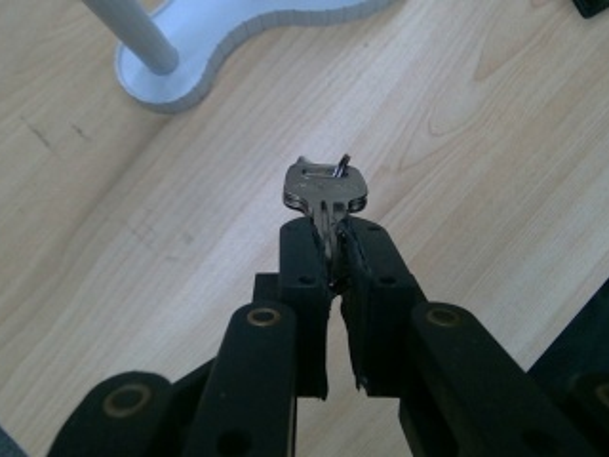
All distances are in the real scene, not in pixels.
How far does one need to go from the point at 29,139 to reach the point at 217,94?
12.8 centimetres

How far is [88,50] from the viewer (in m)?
0.263

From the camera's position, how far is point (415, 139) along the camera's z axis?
24.9 cm

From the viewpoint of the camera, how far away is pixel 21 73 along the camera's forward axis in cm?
26.4

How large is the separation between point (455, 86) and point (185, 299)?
20.7 cm

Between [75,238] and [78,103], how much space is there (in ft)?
0.288

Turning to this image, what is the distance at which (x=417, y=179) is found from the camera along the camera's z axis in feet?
0.810

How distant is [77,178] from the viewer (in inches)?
10.11

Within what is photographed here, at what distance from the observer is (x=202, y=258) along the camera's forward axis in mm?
250

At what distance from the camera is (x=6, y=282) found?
254 millimetres

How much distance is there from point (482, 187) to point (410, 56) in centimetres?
9.0

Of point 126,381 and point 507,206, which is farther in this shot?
point 507,206

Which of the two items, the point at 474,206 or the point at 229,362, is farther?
the point at 474,206

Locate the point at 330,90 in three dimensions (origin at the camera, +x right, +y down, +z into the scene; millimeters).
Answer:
(15, -84, 253)

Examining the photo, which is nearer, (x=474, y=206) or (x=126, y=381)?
(x=126, y=381)

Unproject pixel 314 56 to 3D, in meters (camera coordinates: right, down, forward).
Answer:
(0.006, -0.107, 0.256)

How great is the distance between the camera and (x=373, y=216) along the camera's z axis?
24.7 cm

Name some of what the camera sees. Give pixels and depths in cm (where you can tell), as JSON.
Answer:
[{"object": "small metal key", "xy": [324, 187]}, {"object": "wooden table", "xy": [27, 210], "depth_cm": 25.7}]
